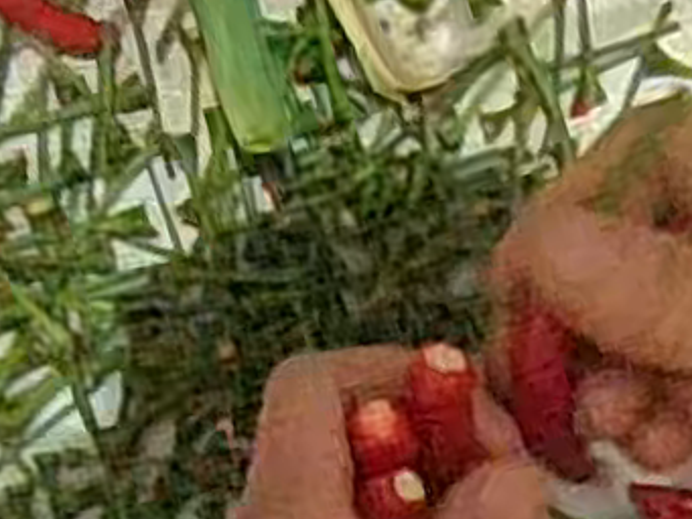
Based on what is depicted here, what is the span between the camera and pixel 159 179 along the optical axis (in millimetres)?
381

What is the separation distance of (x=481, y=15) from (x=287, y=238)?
2.87 inches

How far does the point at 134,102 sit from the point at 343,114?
0.053 meters

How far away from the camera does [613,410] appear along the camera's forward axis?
0.804 ft

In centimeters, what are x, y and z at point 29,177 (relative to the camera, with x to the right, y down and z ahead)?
(-8.1, -2.1, 37.8)

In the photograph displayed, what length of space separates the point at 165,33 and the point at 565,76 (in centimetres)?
10.2

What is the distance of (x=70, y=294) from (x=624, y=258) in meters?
0.184

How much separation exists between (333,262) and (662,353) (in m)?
0.155

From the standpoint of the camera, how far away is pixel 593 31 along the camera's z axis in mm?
387

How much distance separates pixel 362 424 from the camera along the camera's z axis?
23.8 cm

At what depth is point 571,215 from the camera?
24.0cm

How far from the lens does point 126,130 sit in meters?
0.380

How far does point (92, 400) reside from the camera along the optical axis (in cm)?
38.2

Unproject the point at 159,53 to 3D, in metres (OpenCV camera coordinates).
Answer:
(-0.048, -0.053, 0.380)

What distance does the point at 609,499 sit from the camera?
1.287 ft

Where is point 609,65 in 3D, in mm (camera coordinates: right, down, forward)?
(67, -49, 389)

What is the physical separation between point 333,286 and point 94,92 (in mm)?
79

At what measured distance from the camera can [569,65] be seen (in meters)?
0.387
